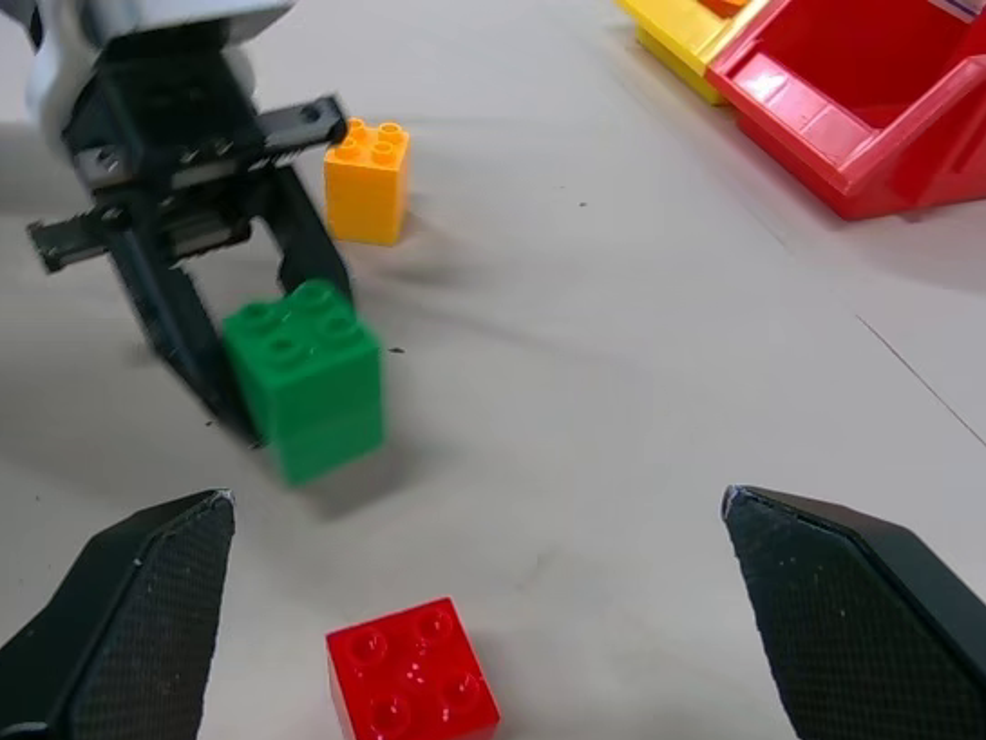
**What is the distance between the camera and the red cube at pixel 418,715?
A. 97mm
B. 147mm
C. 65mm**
B

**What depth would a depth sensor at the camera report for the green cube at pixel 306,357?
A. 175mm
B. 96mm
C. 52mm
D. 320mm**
A

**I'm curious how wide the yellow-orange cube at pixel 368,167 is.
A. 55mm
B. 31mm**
B

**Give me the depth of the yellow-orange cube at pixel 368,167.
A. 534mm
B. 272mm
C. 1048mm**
B

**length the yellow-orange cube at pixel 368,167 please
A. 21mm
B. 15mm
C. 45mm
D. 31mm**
C

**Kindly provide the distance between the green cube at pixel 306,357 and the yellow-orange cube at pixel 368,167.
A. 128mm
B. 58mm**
A

